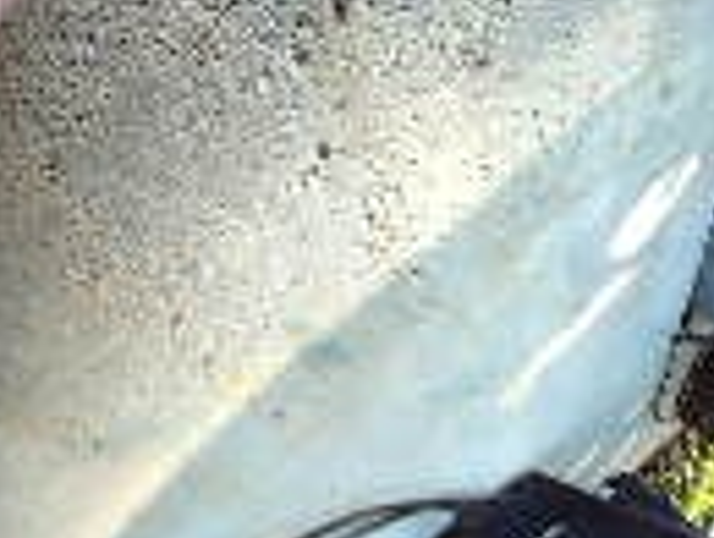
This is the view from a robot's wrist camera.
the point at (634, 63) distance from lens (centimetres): 16
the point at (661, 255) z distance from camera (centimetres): 27
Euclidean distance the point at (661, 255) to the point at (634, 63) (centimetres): 19
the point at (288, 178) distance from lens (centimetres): 13
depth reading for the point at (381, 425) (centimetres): 21
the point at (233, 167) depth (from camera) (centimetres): 12
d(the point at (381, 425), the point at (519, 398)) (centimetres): 12
